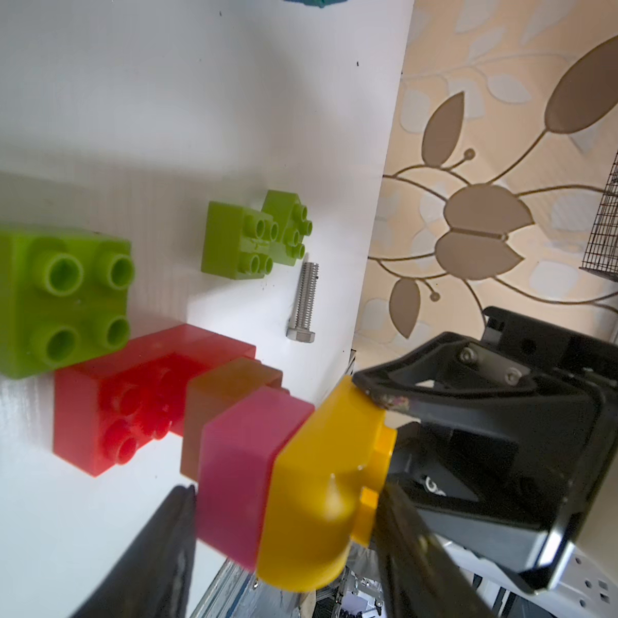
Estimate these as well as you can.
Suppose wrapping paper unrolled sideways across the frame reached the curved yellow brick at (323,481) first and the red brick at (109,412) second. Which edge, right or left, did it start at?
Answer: Right
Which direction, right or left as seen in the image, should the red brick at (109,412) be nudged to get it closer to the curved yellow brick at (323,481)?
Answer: Right
